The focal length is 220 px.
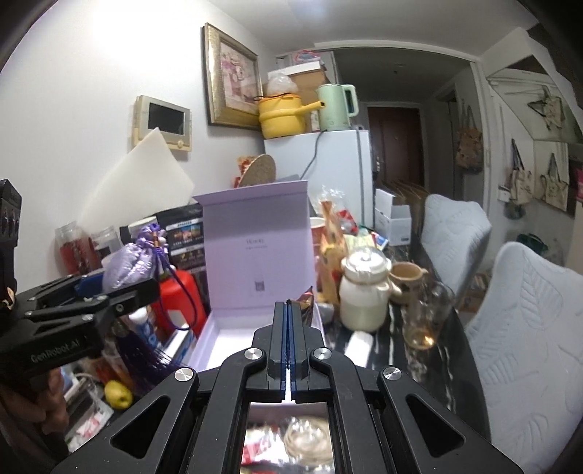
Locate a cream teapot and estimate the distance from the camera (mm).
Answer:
(364,292), 367 mm

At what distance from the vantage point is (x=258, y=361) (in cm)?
7.7

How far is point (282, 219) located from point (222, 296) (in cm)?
19.9

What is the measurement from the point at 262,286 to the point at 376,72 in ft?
8.070

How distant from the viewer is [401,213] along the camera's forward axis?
0.728 m

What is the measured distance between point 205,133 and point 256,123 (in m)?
0.379

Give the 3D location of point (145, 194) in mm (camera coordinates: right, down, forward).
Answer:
(-366, -141, 485)

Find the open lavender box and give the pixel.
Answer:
(253,325)

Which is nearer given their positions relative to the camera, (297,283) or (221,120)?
(297,283)

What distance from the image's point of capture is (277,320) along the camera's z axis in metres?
0.108

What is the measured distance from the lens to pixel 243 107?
885mm

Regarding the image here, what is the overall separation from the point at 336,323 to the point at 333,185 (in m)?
0.731

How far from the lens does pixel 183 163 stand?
64.4cm

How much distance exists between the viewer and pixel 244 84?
33.83 inches

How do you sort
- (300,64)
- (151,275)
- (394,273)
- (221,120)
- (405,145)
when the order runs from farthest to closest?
(405,145), (300,64), (221,120), (394,273), (151,275)

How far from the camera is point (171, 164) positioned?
56.3 centimetres

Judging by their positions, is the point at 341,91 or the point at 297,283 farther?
the point at 341,91

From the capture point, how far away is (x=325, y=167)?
985 millimetres

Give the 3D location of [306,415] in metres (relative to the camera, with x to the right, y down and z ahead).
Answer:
(0.026, 0.226, 0.243)

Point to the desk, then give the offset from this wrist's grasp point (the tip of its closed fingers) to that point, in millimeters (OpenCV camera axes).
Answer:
[430,365], offset (252, 168, 168)
